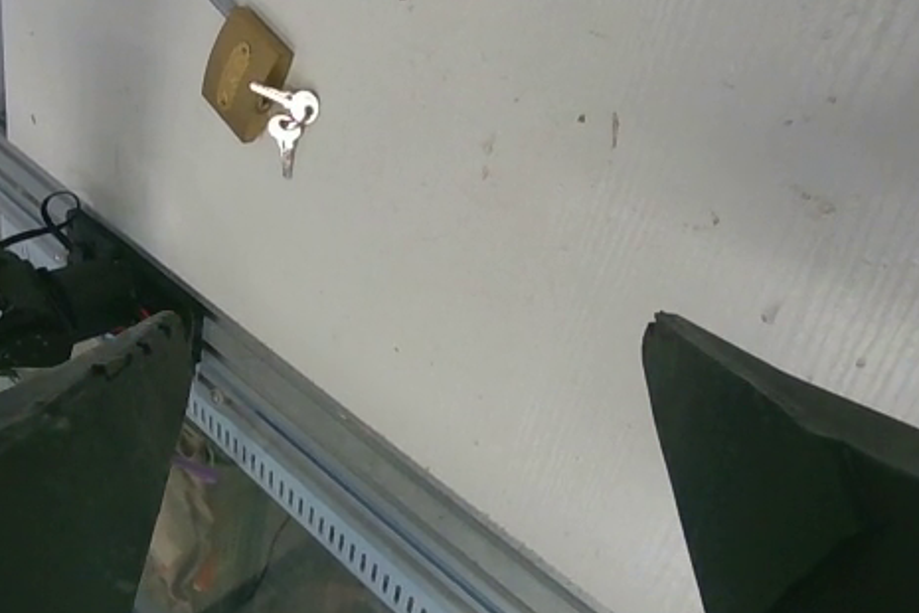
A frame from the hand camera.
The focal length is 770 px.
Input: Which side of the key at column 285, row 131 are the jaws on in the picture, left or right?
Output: right
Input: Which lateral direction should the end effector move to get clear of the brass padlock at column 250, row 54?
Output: right
